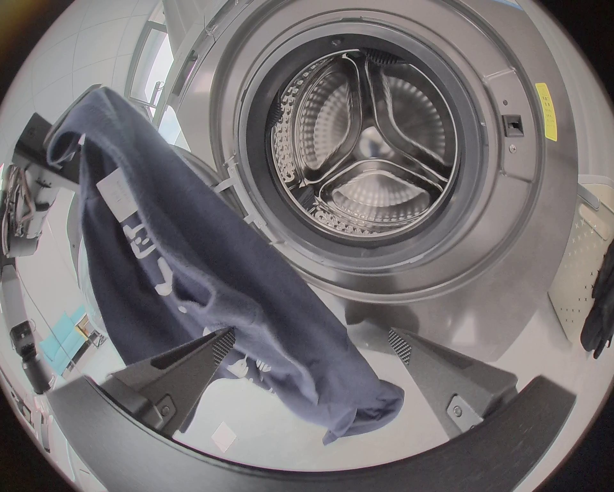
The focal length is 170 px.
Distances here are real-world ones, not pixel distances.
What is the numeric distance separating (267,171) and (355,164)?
0.27 metres

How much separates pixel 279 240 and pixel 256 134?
19.1 centimetres

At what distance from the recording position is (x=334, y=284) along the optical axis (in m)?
0.30

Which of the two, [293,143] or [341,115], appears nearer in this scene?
[341,115]

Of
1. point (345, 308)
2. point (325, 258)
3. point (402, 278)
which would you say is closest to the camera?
point (402, 278)

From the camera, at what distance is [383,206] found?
1.486 ft

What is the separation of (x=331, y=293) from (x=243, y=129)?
0.32 metres

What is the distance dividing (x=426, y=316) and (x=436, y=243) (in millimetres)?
139

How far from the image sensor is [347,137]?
386mm

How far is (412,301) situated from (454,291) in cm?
6.4

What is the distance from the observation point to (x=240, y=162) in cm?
25.0

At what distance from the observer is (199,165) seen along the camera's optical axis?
0.768 ft

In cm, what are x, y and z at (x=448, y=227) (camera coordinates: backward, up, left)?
(-14.7, 2.0, -15.3)

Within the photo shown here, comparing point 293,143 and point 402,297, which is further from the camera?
point 293,143

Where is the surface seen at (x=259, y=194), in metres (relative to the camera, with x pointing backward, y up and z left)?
(-0.270, 0.087, 0.082)

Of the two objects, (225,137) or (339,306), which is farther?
(339,306)

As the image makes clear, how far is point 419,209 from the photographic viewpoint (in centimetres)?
40.1

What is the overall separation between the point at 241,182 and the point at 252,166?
0.04m

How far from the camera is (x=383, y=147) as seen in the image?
358 millimetres

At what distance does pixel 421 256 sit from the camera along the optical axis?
18.2 centimetres

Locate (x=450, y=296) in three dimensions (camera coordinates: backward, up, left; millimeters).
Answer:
(-182, -70, -198)

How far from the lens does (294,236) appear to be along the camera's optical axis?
29.2 centimetres

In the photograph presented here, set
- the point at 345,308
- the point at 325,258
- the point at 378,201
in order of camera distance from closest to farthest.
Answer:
1. the point at 325,258
2. the point at 345,308
3. the point at 378,201
